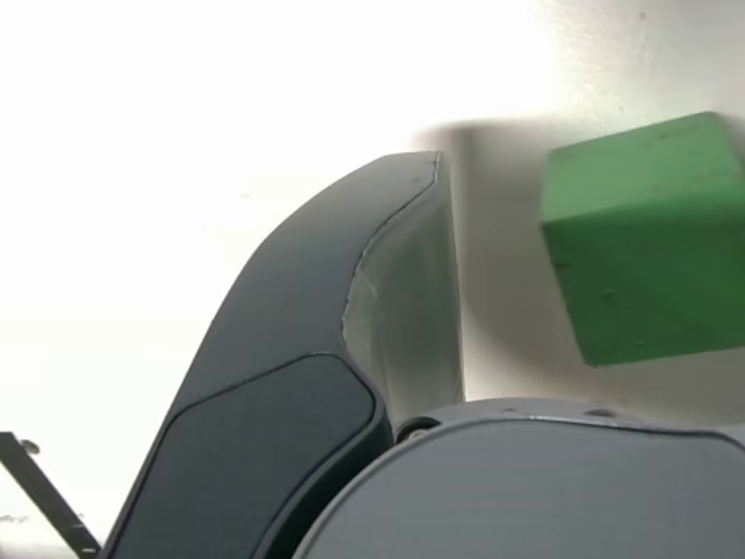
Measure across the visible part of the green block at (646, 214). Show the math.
Physical size ≈ 5.3 cm
Endpoints: (633, 130), (669, 355)
Apparent size = √((669 − 633)² + (355 − 130)²) = 228 px
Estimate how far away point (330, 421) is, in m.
0.066
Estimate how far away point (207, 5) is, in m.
0.157
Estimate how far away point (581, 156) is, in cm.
14.6
